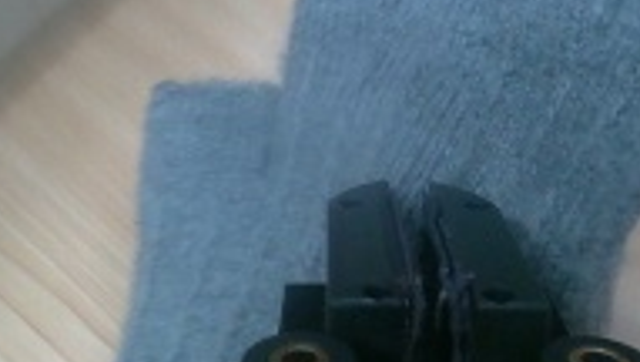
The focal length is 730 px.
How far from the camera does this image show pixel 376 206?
94mm

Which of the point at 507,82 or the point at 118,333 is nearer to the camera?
the point at 507,82

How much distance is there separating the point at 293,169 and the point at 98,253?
2.80 inches

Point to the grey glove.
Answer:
(531, 28)

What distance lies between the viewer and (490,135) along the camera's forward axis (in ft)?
0.323

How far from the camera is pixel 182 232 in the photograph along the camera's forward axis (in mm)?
124

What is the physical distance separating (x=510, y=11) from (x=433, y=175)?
25 mm

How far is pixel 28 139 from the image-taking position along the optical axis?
0.181 meters

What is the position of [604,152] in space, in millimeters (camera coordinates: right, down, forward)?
(38, -4, 96)

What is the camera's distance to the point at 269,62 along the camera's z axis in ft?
0.603

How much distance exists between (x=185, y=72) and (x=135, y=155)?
26 millimetres

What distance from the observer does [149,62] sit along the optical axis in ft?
0.615

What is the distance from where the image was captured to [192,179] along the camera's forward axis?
0.127 meters

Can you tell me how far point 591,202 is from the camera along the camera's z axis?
0.096 meters

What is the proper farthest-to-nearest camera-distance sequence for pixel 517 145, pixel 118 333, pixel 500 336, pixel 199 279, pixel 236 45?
1. pixel 236 45
2. pixel 118 333
3. pixel 199 279
4. pixel 517 145
5. pixel 500 336

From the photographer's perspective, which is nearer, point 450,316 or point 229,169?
point 450,316

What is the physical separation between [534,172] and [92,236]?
107 millimetres

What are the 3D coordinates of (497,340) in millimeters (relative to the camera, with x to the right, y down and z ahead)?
(18, 16, 73)
